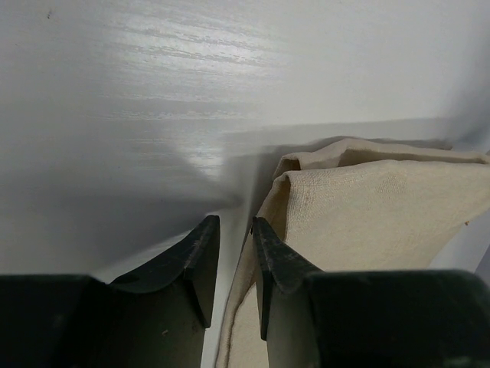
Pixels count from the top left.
### Suppose you drive the end effector forward by 2 centimetres. Would you still come up short of the cloth @ x=357, y=205?
(A) No (B) Yes
(B) Yes

### What direction, left or right, puts the gripper in line with the cloth @ x=357, y=205?
(A) right (B) left
(A) right

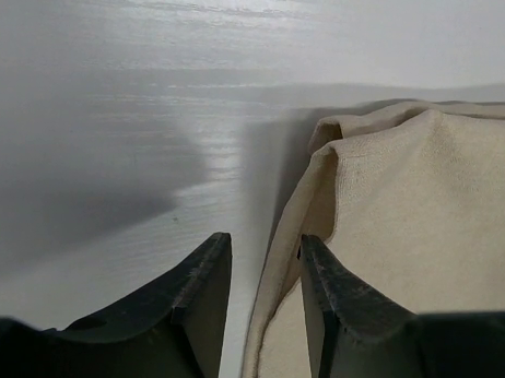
### Suppose you drive the end effector forward by 9 centimetres. Would you still come up short of the cloth @ x=447, y=203?
(A) Yes (B) No
(B) No

### What direction, left or right, puts the gripper in line with the cloth @ x=447, y=203?
(A) left (B) right
(B) right

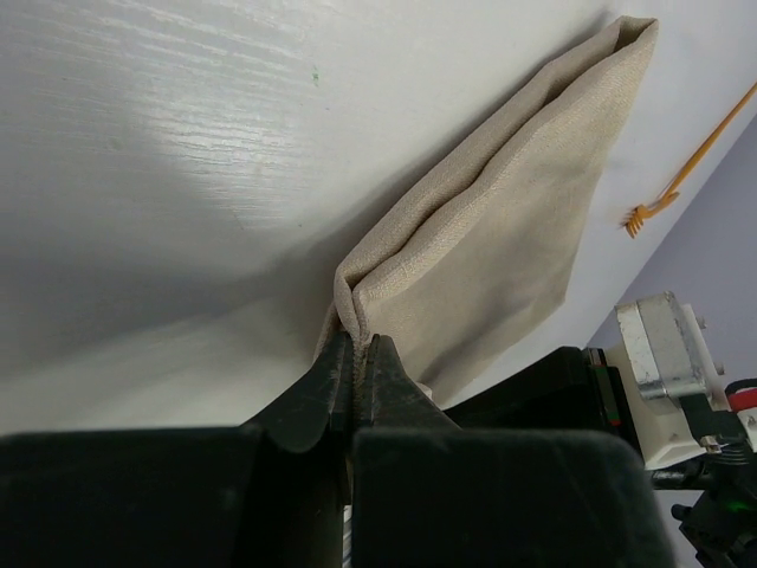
### Suppose you drive the end effector forward by 4 centimetres. Would you still come up short of the cloth @ x=464, y=266?
(A) Yes (B) No
(A) Yes

### What direction, left or right, puts the gripper in line with the cloth @ x=464, y=266?
(A) right (B) left
(A) right

